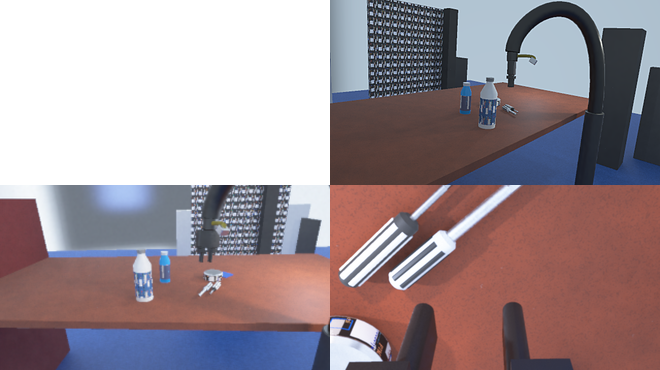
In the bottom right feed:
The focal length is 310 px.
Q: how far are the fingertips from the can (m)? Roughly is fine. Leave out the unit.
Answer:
0.15
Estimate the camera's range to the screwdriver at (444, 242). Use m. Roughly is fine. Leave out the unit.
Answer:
0.23
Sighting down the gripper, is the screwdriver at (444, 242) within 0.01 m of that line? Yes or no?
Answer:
no
